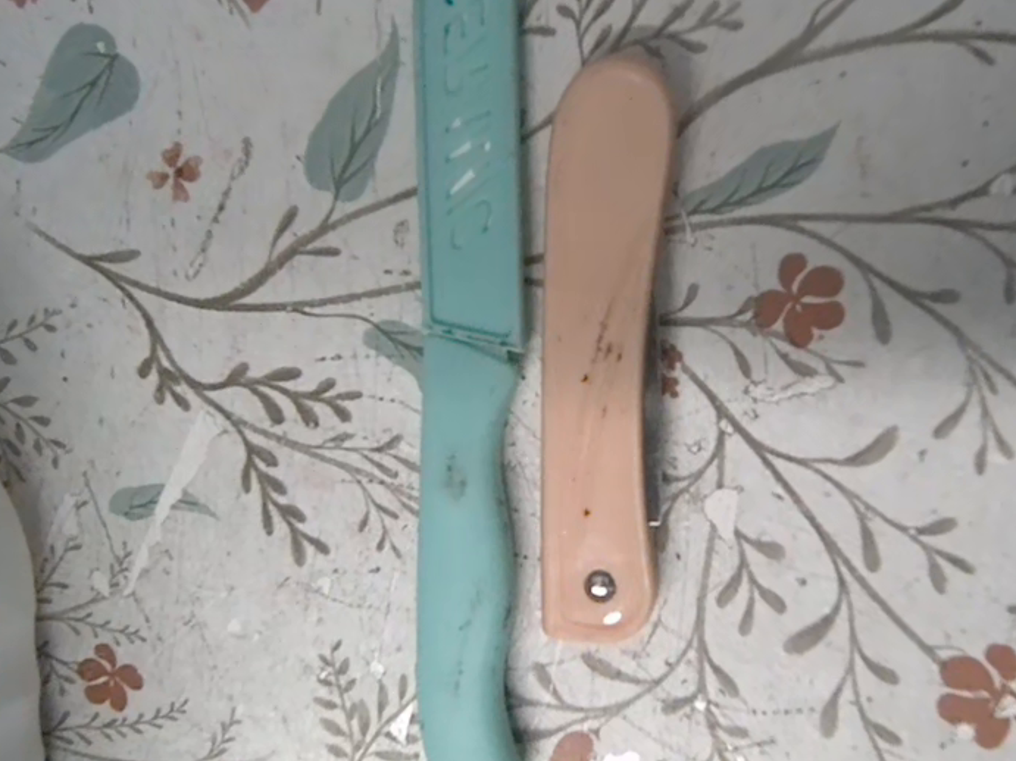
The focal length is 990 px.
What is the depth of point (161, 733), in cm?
21.4
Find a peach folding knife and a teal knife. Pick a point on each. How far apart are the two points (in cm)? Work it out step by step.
Peach folding knife: at (600, 369), depth ≈ 17.9 cm
Teal knife: at (469, 462), depth ≈ 18.7 cm
Difference across the image ≈ 3.0 cm
Depth difference = 18.7 - 17.9 = 0.8 cm
Total distance = √(difference across the image² + depth difference²) = √(3.0² + 0.8²) = 3.1 cm
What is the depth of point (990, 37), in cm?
17.2
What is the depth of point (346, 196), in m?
0.195
